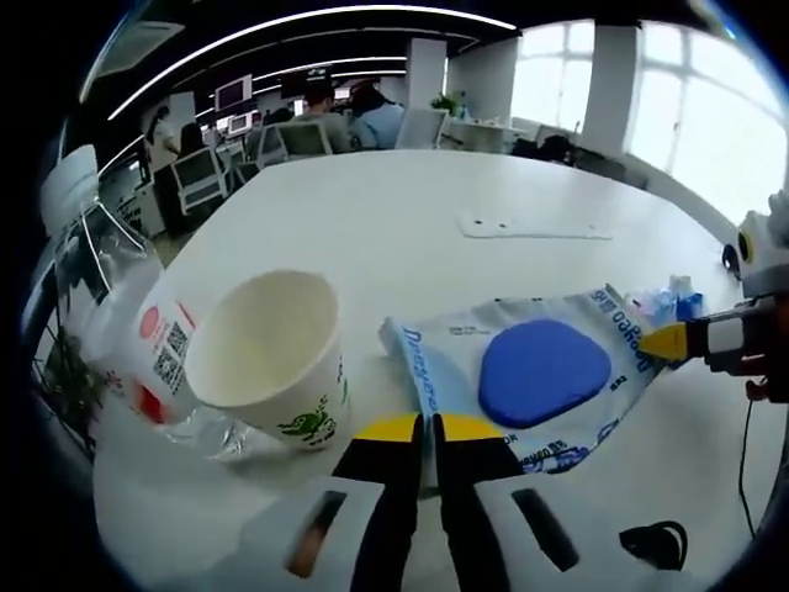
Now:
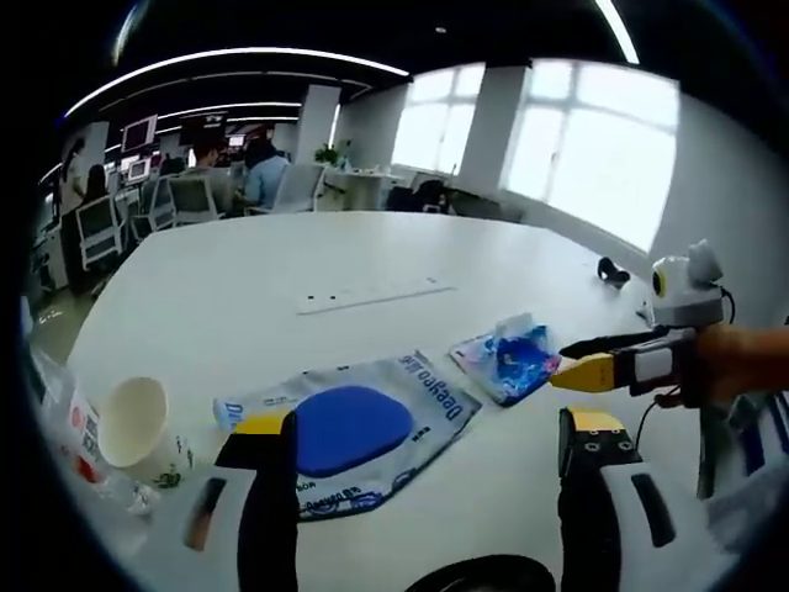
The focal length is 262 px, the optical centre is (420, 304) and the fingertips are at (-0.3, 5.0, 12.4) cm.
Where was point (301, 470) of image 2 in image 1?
[501, 418]
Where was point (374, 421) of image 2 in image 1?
[574, 363]
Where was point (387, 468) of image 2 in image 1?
[591, 418]
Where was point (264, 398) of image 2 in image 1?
[450, 326]
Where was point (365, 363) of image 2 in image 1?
[557, 297]
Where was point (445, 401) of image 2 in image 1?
[638, 350]
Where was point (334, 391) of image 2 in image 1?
[530, 325]
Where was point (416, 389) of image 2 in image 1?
[611, 332]
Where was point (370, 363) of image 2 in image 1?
[562, 297]
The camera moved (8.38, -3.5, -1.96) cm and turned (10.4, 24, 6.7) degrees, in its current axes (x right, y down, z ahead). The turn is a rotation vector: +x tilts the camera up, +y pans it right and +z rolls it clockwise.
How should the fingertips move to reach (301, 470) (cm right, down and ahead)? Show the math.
Same point in image 1: (501, 418)
Lens distortion: too large to triangulate
Estimated depth ≈ 15.0 cm
Right of the camera ≈ -8.8 cm
Down from the camera ≈ 12.2 cm
Offset = (right, down, depth) - fingertips = (-8.8, 12.2, 15.0) - (-0.3, 5.0, 12.4) = (-8.5, 7.2, 2.6) cm
Between the fingers? no
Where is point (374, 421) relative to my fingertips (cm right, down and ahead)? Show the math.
Same point in image 1: (574, 363)
Lens distortion: too large to triangulate
Estimated depth ≈ 20.4 cm
Right of the camera ≈ -3.9 cm
Down from the camera ≈ 9.9 cm
Offset = (right, down, depth) - fingertips = (-3.9, 9.9, 20.4) - (-0.3, 5.0, 12.4) = (-3.6, 4.9, 8.0) cm
Between the fingers? no
